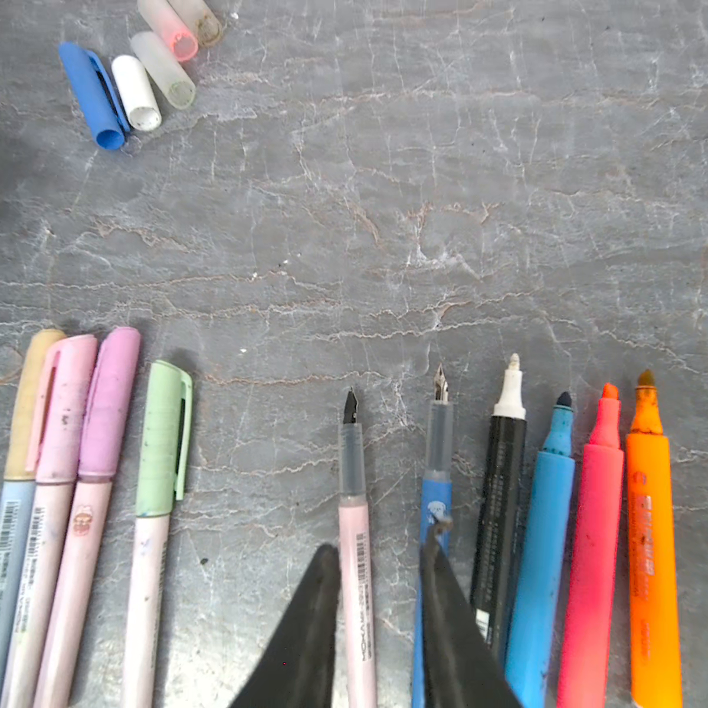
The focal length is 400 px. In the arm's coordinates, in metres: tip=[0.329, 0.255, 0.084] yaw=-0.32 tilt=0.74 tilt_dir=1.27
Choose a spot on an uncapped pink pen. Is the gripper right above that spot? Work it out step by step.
Uncapped pink pen: at (354, 521)
Spot straight below the gripper: (377, 525)
Error right in the image: about -0.009 m
Error up in the image: about 0.002 m
Image right, in the arm's axes = (cos(yaw), sin(yaw)) = (cos(-0.32), sin(-0.32)) = (0.949, -0.315)
Image up, in the arm's axes = (-sin(yaw), cos(yaw)) = (0.315, 0.949)
Move = error right * image right + error up * image up = -0.009 * (0.949, -0.315) + 0.002 * (0.315, 0.949) = (-0.008, 0.005) m
Goal = tip + move = (0.329, 0.255) + (-0.008, 0.005) = (0.321, 0.260) m
Distance to move = sqrt((-0.008)^2 + 0.005^2) = 0.009 m
Lined up (within 0.02 m)? 0.009 < 0.02, so yes
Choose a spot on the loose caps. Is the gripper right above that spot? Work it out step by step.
Loose caps: at (136, 87)
Spot straight below the gripper: (377, 525)
Error right in the image: about -0.121 m
Error up in the image: about 0.190 m
Image right, in the arm's axes = (cos(yaw), sin(yaw)) = (cos(-0.32), sin(-0.32)) = (0.949, -0.315)
Image up, in the arm's axes = (-sin(yaw), cos(yaw)) = (0.315, 0.949)
Move = error right * image right + error up * image up = -0.121 * (0.949, -0.315) + 0.190 * (0.315, 0.949) = (-0.055, 0.218) m
Goal = tip + move = (0.329, 0.255) + (-0.055, 0.218) = (0.274, 0.473) m
Distance to move = sqrt((-0.055)^2 + 0.218^2) = 0.225 m
Lined up (within 0.02 m)? 0.225 >= 0.02, so no
